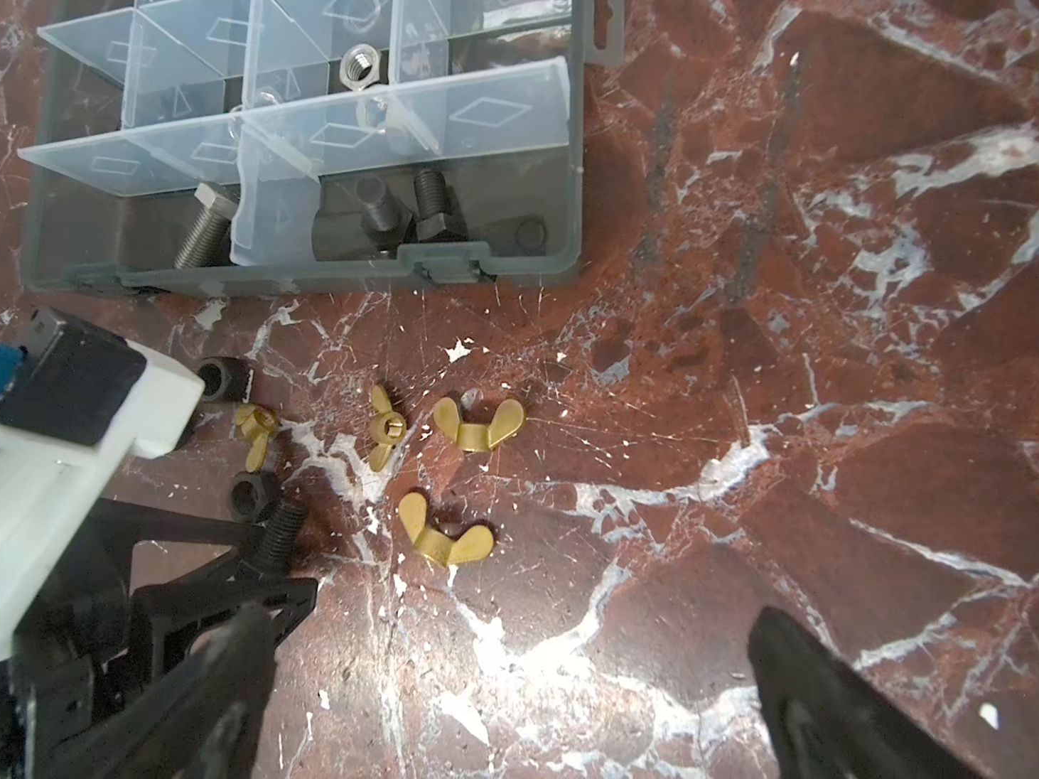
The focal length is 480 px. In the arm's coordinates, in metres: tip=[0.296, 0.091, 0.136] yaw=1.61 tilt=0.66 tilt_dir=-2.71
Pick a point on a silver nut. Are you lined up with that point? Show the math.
Silver nut: at (361, 67)
Going straight down, the gripper lands at: (582, 514)
Gap right in the picture ≈ -0.112 m
Gap up in the picture ≈ 0.221 m
Picture right, in the arm's axes = (cos(yaw), sin(yaw)) = (cos(1.61), sin(1.61)) = (-0.039, 0.999)
Picture up, in the arm's axes = (-sin(yaw), cos(yaw)) = (-0.999, -0.039)
Move = gap right * picture right + gap up * picture up = -0.112 * (-0.039, 0.999) + 0.221 * (-0.999, -0.039) = (-0.216, -0.121) m
New position = tip + move = (0.296, 0.091) + (-0.216, -0.121) = (0.080, -0.030) m
Distance to move = sqrt((-0.216)^2 + (-0.121)^2) = 0.248 m
Lined up (within 0.02 m)? 0.248 >= 0.02, so no
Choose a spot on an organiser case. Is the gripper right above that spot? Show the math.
Organiser case: at (298, 273)
Going straight down, the gripper lands at: (582, 514)
Gap right in the picture ≈ -0.116 m
Gap up in the picture ≈ 0.101 m
Picture right, in the arm's axes = (cos(yaw), sin(yaw)) = (cos(1.61), sin(1.61)) = (-0.039, 0.999)
Picture up, in the arm's axes = (-sin(yaw), cos(yaw)) = (-0.999, -0.039)
Move = gap right * picture right + gap up * picture up = -0.116 * (-0.039, 0.999) + 0.101 * (-0.999, -0.039) = (-0.096, -0.120) m
New position = tip + move = (0.296, 0.091) + (-0.096, -0.120) = (0.200, -0.029) m
Distance to move = sqrt((-0.096)^2 + (-0.120)^2) = 0.154 m
Lined up (within 0.02 m)? 0.154 >= 0.02, so no
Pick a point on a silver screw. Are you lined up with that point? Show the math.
Silver screw: at (202, 225)
Going straight down, the gripper lands at: (582, 514)
Gap right in the picture ≈ -0.202 m
Gap up in the picture ≈ 0.142 m
Picture right, in the arm's axes = (cos(yaw), sin(yaw)) = (cos(1.61), sin(1.61)) = (-0.039, 0.999)
Picture up, in the arm's axes = (-sin(yaw), cos(yaw)) = (-0.999, -0.039)
Move = gap right * picture right + gap up * picture up = -0.202 * (-0.039, 0.999) + 0.142 * (-0.999, -0.039) = (-0.134, -0.207) m
New position = tip + move = (0.296, 0.091) + (-0.134, -0.207) = (0.162, -0.116) m
Distance to move = sqrt((-0.134)^2 + (-0.207)^2) = 0.247 m
Lined up (within 0.02 m)? 0.247 >= 0.02, so no
